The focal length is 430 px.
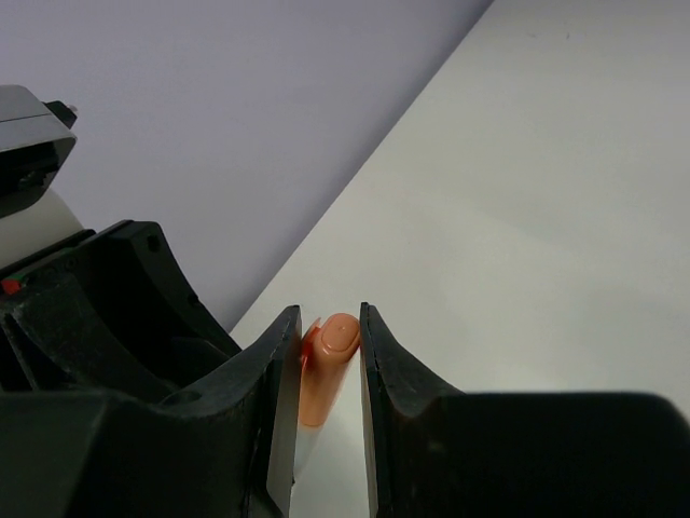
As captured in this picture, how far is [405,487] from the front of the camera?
2.25 inches

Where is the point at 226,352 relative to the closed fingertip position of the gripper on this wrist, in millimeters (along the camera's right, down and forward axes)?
(-46, 19, 33)

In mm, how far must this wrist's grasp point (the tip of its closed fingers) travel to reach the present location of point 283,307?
413

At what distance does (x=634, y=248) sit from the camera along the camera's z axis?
0.953ft

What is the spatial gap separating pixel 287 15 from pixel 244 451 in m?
0.558

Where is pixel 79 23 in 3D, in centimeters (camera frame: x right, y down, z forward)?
(-28.0, -24.9, 44.0)

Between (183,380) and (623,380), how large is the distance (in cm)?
24.9

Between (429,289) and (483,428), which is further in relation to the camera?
(429,289)

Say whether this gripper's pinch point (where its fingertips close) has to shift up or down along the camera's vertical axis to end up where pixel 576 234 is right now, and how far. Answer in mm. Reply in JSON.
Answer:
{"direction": "up", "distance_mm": 40}

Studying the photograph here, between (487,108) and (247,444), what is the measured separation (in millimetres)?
489

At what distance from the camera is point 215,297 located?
634 millimetres

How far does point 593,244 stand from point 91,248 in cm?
31.8

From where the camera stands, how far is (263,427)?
0.265ft

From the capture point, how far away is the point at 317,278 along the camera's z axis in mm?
531

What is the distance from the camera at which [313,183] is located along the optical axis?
0.619m

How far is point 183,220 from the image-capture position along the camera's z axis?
568 millimetres

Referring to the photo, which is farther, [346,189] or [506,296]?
[346,189]

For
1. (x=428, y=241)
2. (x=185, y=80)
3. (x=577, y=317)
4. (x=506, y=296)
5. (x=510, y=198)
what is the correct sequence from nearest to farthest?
1. (x=577, y=317)
2. (x=506, y=296)
3. (x=510, y=198)
4. (x=428, y=241)
5. (x=185, y=80)

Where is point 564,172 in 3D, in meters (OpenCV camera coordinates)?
(0.187, -0.077, 0.364)

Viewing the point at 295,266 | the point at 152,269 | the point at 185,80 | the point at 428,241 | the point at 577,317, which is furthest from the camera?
the point at 295,266

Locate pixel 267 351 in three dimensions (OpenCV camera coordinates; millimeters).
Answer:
(-19, 21, 102)

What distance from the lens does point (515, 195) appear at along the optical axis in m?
0.387

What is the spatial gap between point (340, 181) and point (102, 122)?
0.311 m

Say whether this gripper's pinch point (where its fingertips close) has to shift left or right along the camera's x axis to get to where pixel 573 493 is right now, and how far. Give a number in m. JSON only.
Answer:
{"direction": "right", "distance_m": 0.021}

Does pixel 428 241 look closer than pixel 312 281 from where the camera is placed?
Yes

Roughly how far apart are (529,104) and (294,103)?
290 millimetres

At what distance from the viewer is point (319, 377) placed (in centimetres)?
14.2
